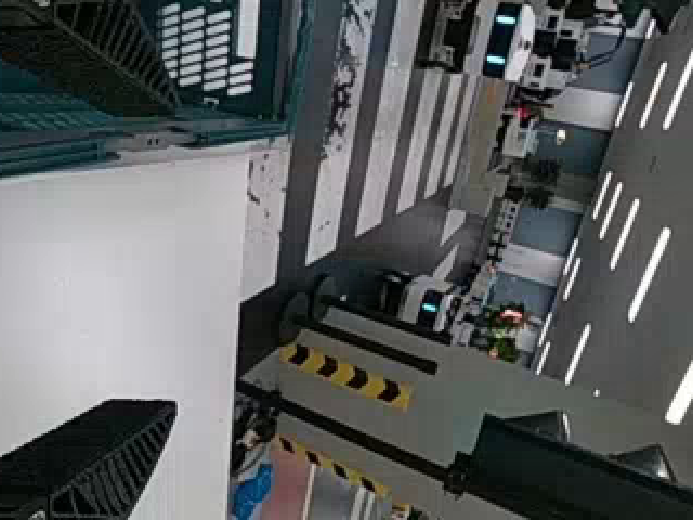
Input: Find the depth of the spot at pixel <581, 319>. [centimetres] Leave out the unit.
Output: 901.9
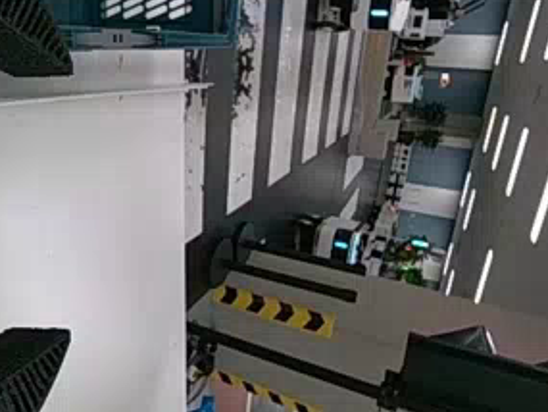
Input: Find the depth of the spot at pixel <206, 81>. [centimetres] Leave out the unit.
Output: 214.1
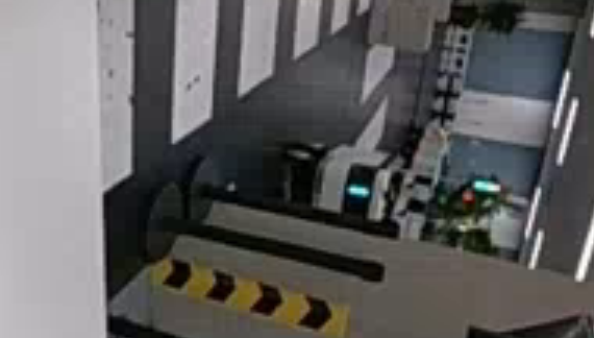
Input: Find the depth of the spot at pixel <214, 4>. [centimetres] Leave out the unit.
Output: 282.3
